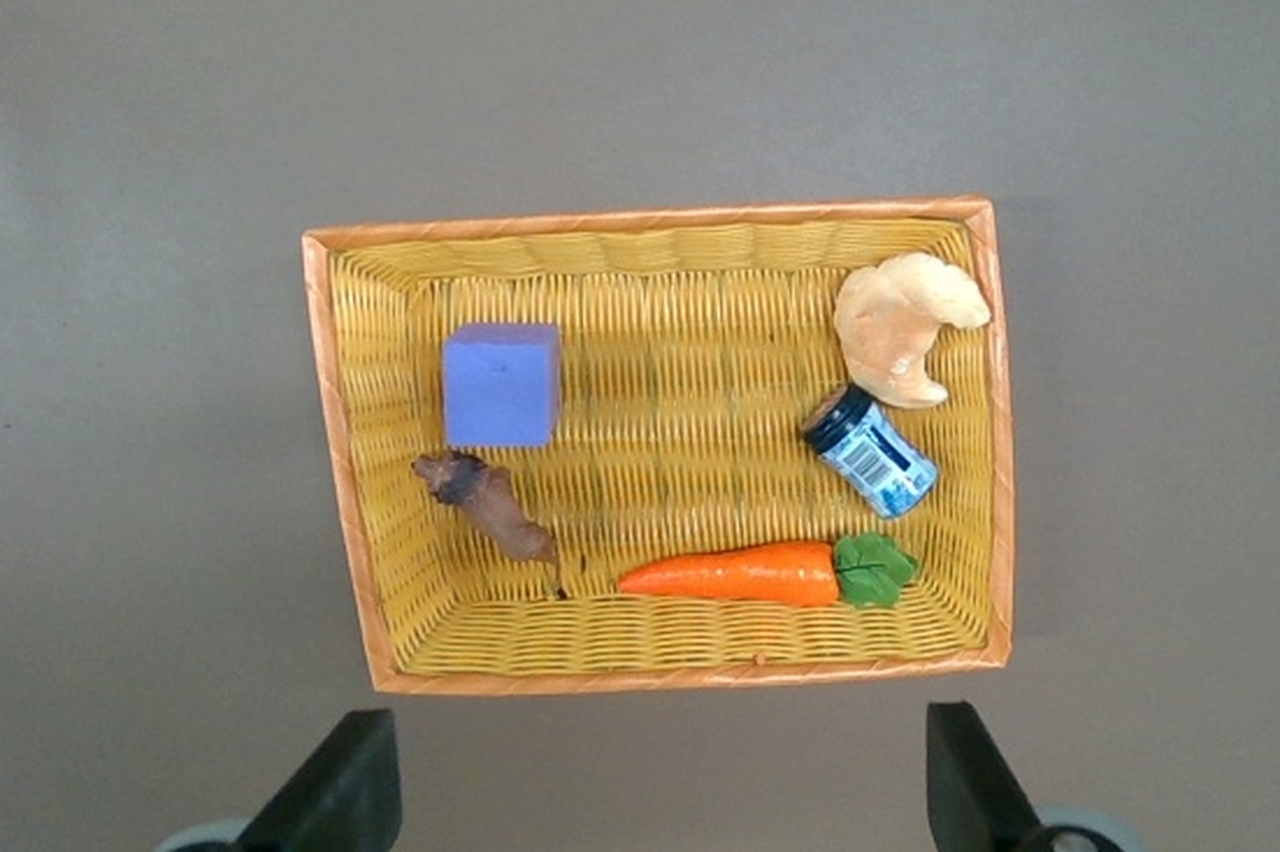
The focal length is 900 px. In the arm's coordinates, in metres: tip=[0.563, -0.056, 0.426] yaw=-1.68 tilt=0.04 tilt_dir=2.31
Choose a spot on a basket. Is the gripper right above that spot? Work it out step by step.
Basket: at (691, 316)
Where the gripper would land: (719, 388)
Error right in the image ≈ -0.017 m
Error up in the image ≈ 0.046 m
Image right, in the arm's axes = (cos(yaw), sin(yaw)) = (cos(-1.68), sin(-1.68)) = (-0.109, -0.994)
Image up, in the arm's axes = (-sin(yaw), cos(yaw)) = (0.994, -0.109)
Move = error right × image right + error up × image up = -0.017 × (-0.109, -0.994) + 0.046 × (0.994, -0.109) = (0.048, 0.012) m
New position = tip + move = (0.563, -0.056) + (0.048, 0.012) = (0.611, -0.044) m
Distance to move = √(0.048² + 0.012²) = 0.049 m
Lined up (within 0.02 m)? 0.049 ≥ 0.02, so no
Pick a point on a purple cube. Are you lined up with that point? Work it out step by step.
Purple cube: at (500, 365)
Where the gripper would land: (719, 388)
Error right in the image ≈ -0.123 m
Error up in the image ≈ 0.024 m
Image right, in the arm's axes = (cos(yaw), sin(yaw)) = (cos(-1.68), sin(-1.68)) = (-0.109, -0.994)
Image up, in the arm's axes = (-sin(yaw), cos(yaw)) = (0.994, -0.109)
Move = error right × image right + error up × image up = -0.123 × (-0.109, -0.994) + 0.024 × (0.994, -0.109) = (0.037, 0.120) m
New position = tip + move = (0.563, -0.056) + (0.037, 0.120) = (0.600, 0.064) m
Distance to move = √(0.037² + 0.120²) = 0.126 m
Lined up (within 0.02 m)? 0.126 ≥ 0.02, so no
